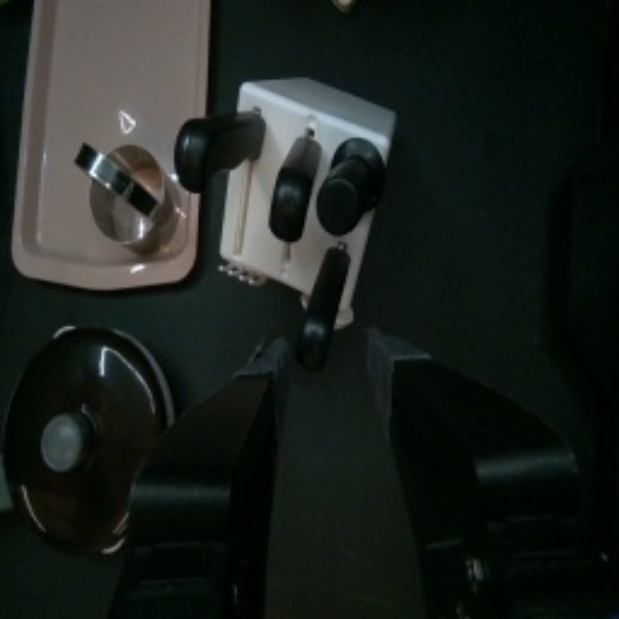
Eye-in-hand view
Operator: Say whether point column 528, row 64 is located less than 0.6 m from the camera that shot this.
Robot: yep
Operator: From the camera, how far is the white knife block at column 303, row 182, in metres? Just the number.
Robot: 0.121
Operator: Point column 18, row 49 is less than 0.8 m from camera, true?
Robot: yep
Operator: From where the camera stands, is point column 56, row 467 or point column 3, row 385 closer?
Robot: point column 56, row 467
Operator: What distance is point column 516, row 262 from the camera at, in metres? Just the number.
Robot: 0.286
Operator: Please give distance of the white knife block at column 303, row 182 from point column 576, row 397. Answer in metres. Just the number.
Robot: 0.260
Operator: Could you estimate how far point column 110, row 51 is from the camera, in metres? Just the number.
Robot: 0.312
Operator: Camera-to-point column 576, row 397 range, in metres? Just the number.
Robot: 0.273
